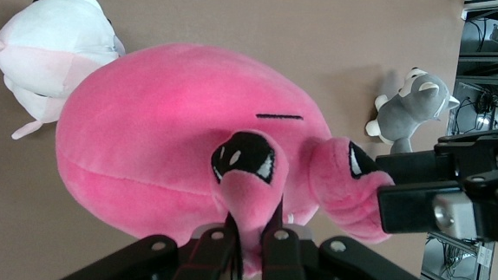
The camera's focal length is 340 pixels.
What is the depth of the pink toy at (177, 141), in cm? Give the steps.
Physical size ≈ 16.1 cm
Edge pixels: (67, 102), (378, 212)
Apparent size = √((378 - 67)² + (212 - 102)²) = 330 px
Distance from the camera = focal length · physical size / apparent size = 340 · 16.1 / 330 = 16.6 cm
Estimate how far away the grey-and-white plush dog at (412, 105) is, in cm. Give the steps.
Physical size ≈ 19.2 cm
Edge pixels: (380, 138), (440, 79)
Apparent size = √((440 - 380)² + (138 - 79)²) = 84 px
Distance from the camera = focal length · physical size / apparent size = 340 · 19.2 / 84 = 77.7 cm
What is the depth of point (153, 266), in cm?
10.4
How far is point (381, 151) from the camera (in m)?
0.883
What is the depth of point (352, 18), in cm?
77.2
